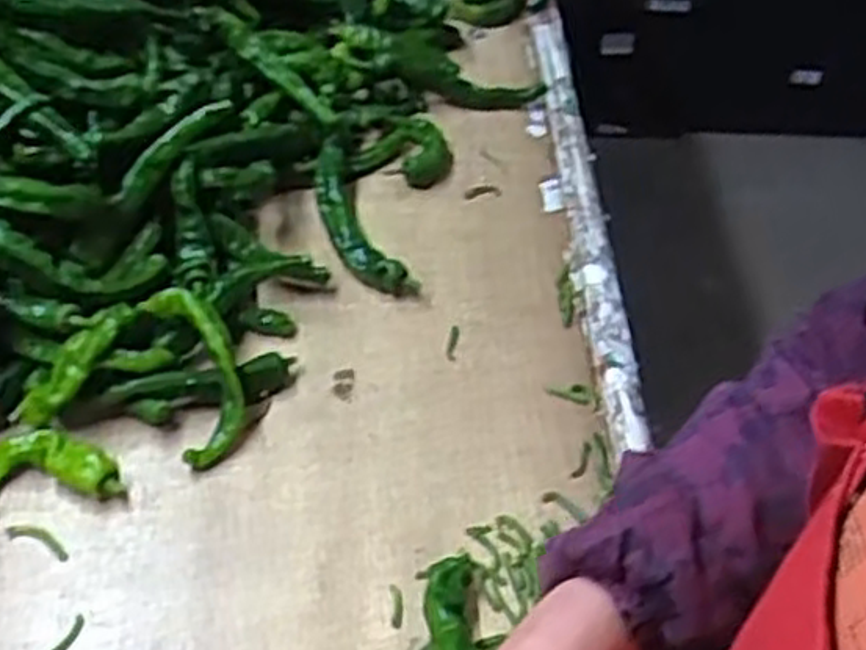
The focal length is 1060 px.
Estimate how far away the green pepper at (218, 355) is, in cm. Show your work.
Edges: (174, 287), (225, 457)
Real size ~ 11.1 cm
Apparent size = sqrt((225 - 174)**2 + (457 - 287)**2) = 177 px
Distance from the camera = focal length * real size / apparent size = 1060 * 11.1 / 177 = 66.5 cm
